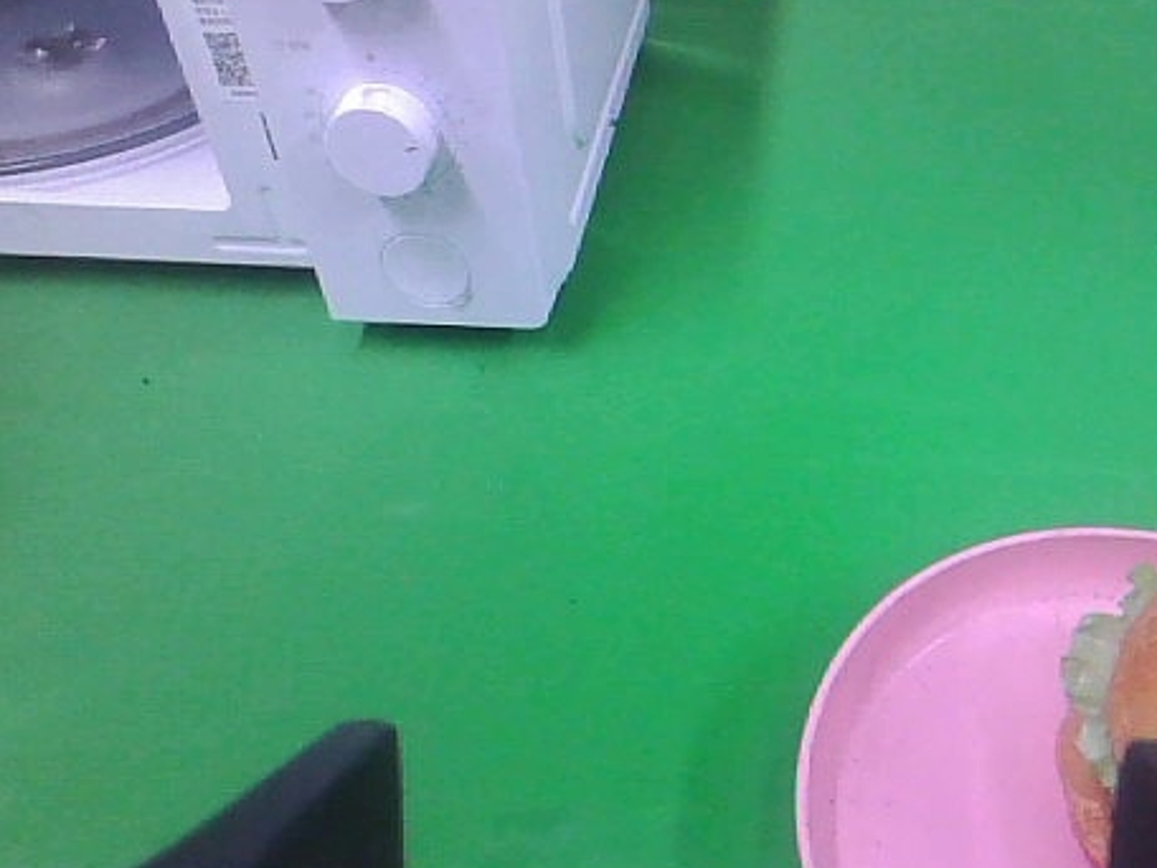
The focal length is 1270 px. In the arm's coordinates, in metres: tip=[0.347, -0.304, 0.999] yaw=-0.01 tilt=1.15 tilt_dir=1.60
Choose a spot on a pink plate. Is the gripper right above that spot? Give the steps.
Pink plate: pixel (947, 815)
Spot straight below the gripper: below the picture
Gap right in the picture ≈ 0.043 m
Gap up in the picture ≈ 0.136 m
Picture right, in the arm's axes = (cos(yaw), sin(yaw)) = (cos(-0.01), sin(-0.01)) = (1.000, -0.010)
Picture up, in the arm's axes = (-sin(yaw), cos(yaw)) = (0.010, 1.000)
Move = gap right * picture right + gap up * picture up = 0.043 * (1.000, -0.010) + 0.136 * (0.010, 1.000) = (0.044, 0.136) m
Goal = tip + move = (0.347, -0.304) + (0.044, 0.136) = (0.391, -0.168) m
Distance to move = sqrt(0.044^2 + 0.136^2) = 0.143 m
Lined up (within 0.02 m)? 0.143 >= 0.02, so no
